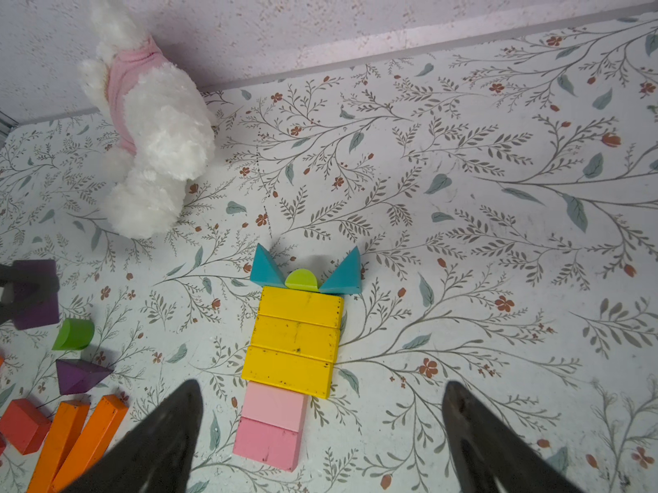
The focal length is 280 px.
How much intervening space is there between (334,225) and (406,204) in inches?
3.37

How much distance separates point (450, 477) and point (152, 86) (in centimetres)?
48.6

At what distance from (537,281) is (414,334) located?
0.403 ft

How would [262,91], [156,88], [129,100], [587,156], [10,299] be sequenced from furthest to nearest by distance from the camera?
[262,91] → [129,100] → [156,88] → [587,156] → [10,299]

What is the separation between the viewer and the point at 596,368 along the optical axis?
0.234 m

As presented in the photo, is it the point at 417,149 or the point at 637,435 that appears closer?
the point at 637,435

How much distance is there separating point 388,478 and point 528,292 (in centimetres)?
19.9

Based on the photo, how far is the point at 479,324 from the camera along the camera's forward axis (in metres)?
0.262

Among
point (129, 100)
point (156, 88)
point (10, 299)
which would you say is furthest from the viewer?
point (129, 100)

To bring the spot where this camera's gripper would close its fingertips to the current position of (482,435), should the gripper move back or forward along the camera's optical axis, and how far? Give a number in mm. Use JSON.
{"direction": "back", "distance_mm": 21}

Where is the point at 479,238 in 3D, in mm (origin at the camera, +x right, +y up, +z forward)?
(155, 8, 288)

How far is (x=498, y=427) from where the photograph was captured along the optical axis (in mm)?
74

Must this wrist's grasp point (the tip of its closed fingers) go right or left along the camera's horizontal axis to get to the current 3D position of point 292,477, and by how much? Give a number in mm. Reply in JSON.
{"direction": "left", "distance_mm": 32}

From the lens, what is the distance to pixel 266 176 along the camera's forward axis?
37.5 centimetres

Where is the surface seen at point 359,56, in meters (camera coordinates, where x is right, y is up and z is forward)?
(0.048, 0.280, 0.433)

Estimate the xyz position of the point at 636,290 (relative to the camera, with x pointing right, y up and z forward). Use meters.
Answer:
(0.265, -0.036, 0.245)

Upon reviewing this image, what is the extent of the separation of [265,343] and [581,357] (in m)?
0.281

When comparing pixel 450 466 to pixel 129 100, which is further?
pixel 129 100

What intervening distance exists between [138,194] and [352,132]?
27.2 centimetres

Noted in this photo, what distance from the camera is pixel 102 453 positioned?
0.297 m

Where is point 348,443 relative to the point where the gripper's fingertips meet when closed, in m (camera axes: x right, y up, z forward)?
(0.019, -0.117, 0.157)

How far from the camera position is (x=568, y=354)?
0.789ft

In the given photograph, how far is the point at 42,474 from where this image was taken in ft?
0.958

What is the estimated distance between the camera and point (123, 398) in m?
0.315

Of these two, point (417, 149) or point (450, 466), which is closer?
point (450, 466)

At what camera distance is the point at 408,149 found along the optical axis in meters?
0.341

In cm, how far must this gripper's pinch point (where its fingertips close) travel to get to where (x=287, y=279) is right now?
19.5
